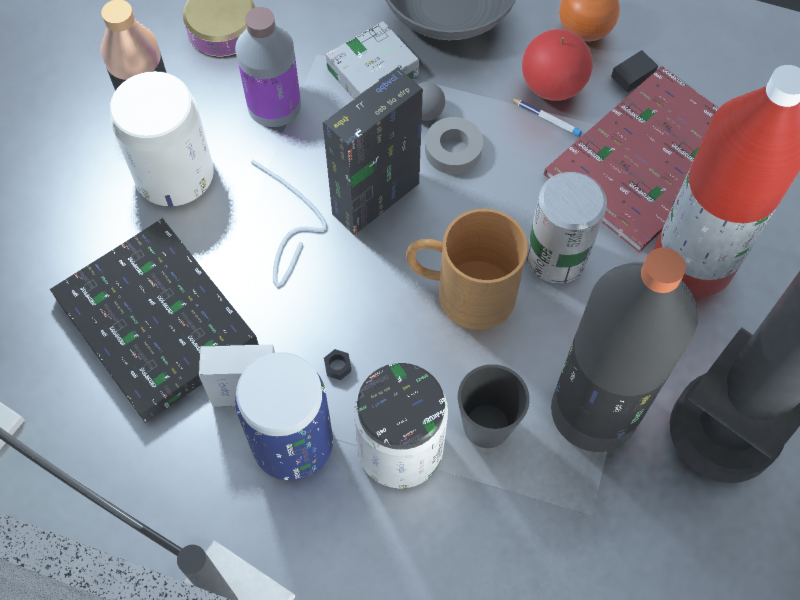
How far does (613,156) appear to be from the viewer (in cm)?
118.9

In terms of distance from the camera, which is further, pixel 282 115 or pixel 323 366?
pixel 282 115

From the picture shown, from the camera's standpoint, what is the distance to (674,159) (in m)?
1.188

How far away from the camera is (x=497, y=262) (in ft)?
3.706

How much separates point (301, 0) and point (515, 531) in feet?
2.261

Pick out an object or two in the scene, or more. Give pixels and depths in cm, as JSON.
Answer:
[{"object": "box", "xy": [151, 317], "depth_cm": 108.7}, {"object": "bottle", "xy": [624, 351], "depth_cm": 84.4}]

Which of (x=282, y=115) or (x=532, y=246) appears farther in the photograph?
(x=282, y=115)

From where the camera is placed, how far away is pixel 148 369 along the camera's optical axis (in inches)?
41.83

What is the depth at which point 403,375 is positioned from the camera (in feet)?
3.114

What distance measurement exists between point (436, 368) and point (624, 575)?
10.66 inches

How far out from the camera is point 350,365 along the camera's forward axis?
107.7cm

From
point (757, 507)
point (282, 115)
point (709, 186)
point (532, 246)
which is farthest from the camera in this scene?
point (282, 115)

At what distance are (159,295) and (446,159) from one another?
0.343 m

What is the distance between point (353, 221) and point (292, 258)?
7.7 centimetres

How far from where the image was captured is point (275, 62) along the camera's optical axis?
1.126 metres

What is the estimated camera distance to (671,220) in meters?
1.071

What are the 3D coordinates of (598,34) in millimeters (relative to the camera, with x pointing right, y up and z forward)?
(230, 308, 1242)

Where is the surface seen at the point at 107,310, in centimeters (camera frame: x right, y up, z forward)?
(-29.8, -1.1, 109.1)
